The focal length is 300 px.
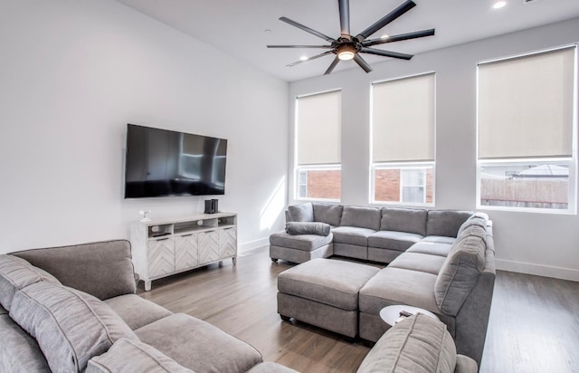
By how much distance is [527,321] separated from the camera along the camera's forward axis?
2.79m

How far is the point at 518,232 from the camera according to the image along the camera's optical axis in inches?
171

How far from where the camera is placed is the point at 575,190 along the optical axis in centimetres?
401

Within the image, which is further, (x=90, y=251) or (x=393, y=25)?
(x=393, y=25)

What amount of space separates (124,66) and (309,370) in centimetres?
397

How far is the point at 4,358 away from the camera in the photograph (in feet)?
3.30

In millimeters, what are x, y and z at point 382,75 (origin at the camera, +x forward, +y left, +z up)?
(5445, -1696, 2027)

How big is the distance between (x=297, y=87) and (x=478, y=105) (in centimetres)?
349

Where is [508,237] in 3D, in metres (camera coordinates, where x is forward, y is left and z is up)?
(4.40, -3.24, -0.76)

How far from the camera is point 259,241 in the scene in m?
5.86

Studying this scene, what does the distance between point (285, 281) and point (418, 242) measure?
2381mm

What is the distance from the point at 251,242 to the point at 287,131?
2.59 m

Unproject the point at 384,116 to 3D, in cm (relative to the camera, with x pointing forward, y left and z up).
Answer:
(549, -176, 129)

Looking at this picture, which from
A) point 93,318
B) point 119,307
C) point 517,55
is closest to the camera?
point 93,318

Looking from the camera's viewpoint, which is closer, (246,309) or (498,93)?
(246,309)

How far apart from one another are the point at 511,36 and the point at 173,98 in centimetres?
504

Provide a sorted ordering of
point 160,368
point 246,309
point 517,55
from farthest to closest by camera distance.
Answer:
point 517,55 → point 246,309 → point 160,368

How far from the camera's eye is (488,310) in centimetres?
194

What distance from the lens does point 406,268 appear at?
9.52 feet

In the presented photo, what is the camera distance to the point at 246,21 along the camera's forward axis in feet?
13.3

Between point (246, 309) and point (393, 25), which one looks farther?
point (393, 25)

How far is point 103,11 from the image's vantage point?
354 centimetres

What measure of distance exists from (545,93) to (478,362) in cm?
403
